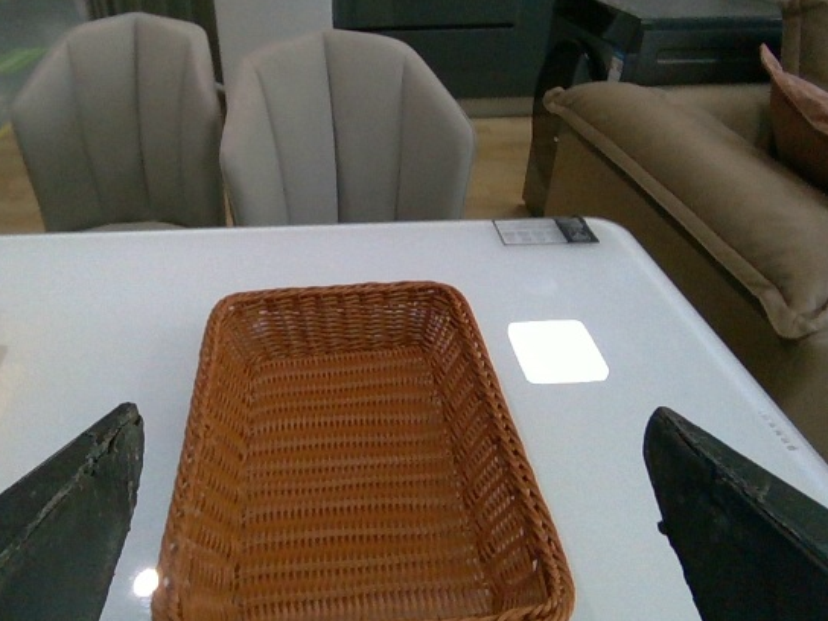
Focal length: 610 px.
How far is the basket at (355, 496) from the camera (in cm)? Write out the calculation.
Actual size ~ 24.3 cm
Edges: (181, 464), (528, 462)
Size in pixels = sqrt((528 - 181)**2 + (464 - 462)**2) = 347 px
Distance = focal length * actual size / size in pixels = 610 * 24.3 / 347 = 42.7 cm
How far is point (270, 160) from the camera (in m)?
1.060
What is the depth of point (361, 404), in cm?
55.4
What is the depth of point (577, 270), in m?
0.776
